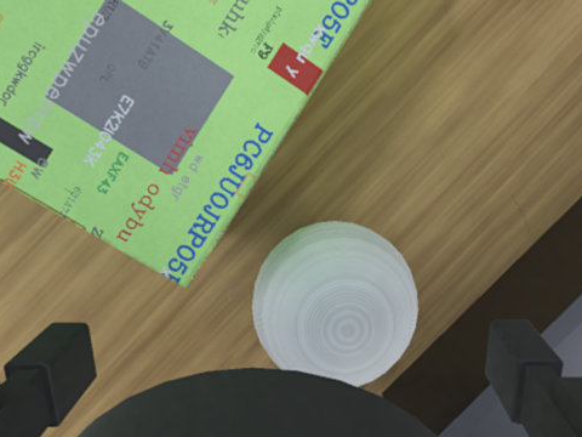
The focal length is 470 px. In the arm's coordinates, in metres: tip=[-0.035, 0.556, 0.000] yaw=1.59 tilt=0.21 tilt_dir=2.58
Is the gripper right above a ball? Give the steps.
Ball: pixel (335, 302)
Going straight down, the gripper lands at: (289, 338)
Offset right in the image ≈ 0.013 m
Offset up in the image ≈ 0.012 m
Image right, in the arm's axes = (cos(yaw), sin(yaw)) = (cos(1.59), sin(1.59)) = (-0.019, 1.000)
Image up, in the arm's axes = (-sin(yaw), cos(yaw)) = (-1.000, -0.019)
Move = offset right * image right + offset up * image up = 0.013 * (-0.019, 1.000) + 0.012 * (-1.000, -0.019) = (-0.012, 0.013) m
Goal = tip + move = (-0.035, 0.556) + (-0.012, 0.013) = (-0.047, 0.569) m
Distance to move = sqrt((-0.012)^2 + 0.013^2) = 0.018 m
Lined up (within 0.02 m)? 0.018 < 0.02, so yes
